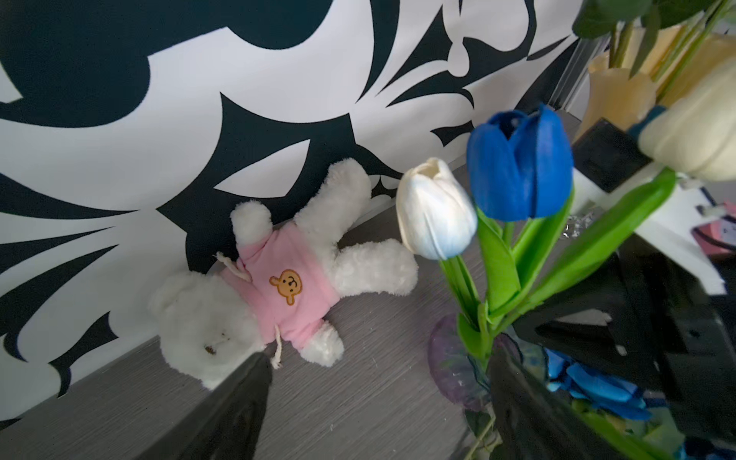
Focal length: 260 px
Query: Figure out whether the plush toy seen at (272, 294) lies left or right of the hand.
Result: Left
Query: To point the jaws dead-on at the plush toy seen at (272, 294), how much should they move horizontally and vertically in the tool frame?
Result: Left by 12.1 cm, then down by 12.0 cm
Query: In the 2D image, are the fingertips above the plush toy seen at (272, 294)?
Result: No
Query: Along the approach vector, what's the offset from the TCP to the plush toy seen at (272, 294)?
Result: 17.1 cm
